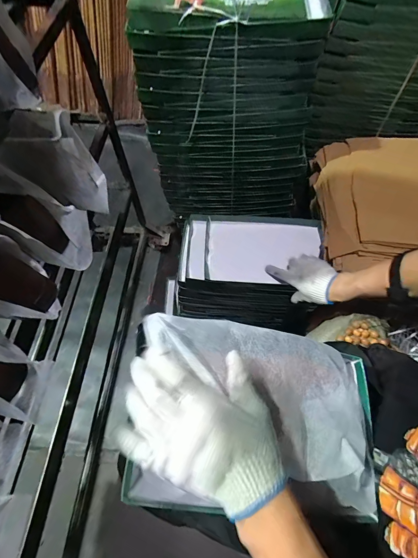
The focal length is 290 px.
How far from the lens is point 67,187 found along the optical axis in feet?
1.837

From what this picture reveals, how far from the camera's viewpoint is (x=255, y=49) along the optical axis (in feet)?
1.866

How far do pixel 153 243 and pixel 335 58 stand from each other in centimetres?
83.9

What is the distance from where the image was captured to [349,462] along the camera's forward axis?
0.311m

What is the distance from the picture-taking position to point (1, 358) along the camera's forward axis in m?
0.374

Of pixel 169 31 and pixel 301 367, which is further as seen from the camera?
pixel 169 31

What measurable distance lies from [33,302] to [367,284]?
60.5 centimetres

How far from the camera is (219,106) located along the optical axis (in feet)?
2.202

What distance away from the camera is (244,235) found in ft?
2.679

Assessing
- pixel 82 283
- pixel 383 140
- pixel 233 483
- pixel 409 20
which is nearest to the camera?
pixel 233 483

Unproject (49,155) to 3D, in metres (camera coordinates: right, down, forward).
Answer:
(-0.273, -0.209, 0.514)

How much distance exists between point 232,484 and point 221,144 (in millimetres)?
742

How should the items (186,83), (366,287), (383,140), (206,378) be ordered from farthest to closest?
1. (383,140)
2. (186,83)
3. (366,287)
4. (206,378)

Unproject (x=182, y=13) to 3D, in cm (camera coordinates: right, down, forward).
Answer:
(-4.5, -46.9, 53.1)

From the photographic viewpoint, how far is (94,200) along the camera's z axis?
56.6cm

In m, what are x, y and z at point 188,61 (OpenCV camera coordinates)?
(-0.039, -0.431, 0.593)

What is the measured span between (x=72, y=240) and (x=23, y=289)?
11.5cm

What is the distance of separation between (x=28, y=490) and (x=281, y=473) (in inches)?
37.17

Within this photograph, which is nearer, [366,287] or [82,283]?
[366,287]

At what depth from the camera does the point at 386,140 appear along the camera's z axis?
2.776 feet

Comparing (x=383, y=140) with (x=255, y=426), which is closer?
(x=255, y=426)

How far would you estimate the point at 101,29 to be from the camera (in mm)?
1305

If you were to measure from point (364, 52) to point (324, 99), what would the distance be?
134 millimetres
